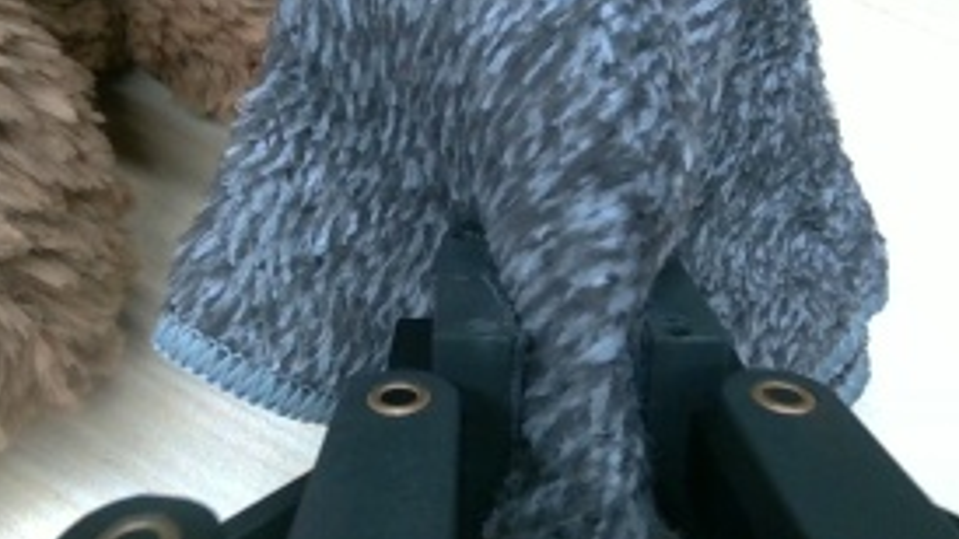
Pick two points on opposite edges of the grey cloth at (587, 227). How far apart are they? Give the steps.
Physical size ≈ 11.5 cm
Edges: (194, 227), (876, 227)
Size in the image = 876 - 194 = 682 px
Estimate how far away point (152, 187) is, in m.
0.176
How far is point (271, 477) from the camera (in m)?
0.154
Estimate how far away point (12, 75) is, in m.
0.116
